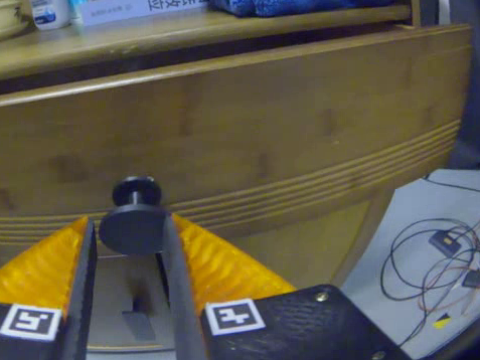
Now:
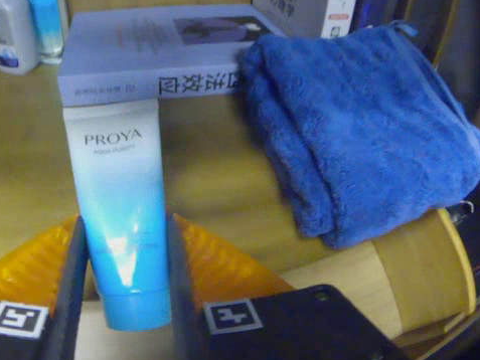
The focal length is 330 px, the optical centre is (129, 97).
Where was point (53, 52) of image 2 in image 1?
[82, 13]
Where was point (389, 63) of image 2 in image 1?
out of view
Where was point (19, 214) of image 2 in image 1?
[40, 47]
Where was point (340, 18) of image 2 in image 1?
out of view
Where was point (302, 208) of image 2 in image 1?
out of view
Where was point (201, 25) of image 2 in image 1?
out of view
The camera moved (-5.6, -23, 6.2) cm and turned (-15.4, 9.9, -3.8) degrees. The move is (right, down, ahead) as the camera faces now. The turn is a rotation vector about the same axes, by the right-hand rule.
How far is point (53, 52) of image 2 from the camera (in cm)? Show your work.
Same point in image 1: (82, 13)
Lens distortion: too large to triangulate
Estimated depth ≈ 36.9 cm
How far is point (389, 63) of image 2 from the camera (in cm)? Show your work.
Same point in image 1: out of view, so can't triangulate
Estimated depth ≈ 20.8 cm
